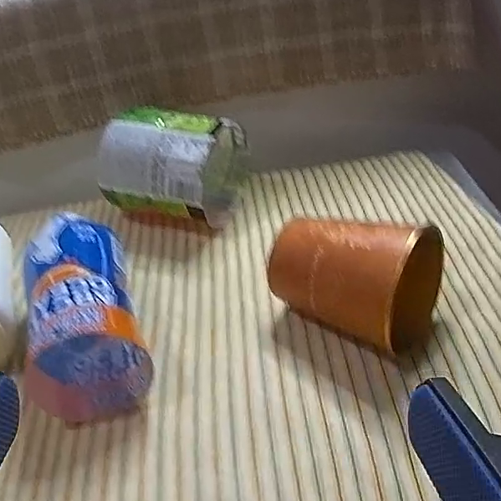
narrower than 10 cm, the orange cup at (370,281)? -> Yes.
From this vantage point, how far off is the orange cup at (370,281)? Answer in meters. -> 0.241 m.
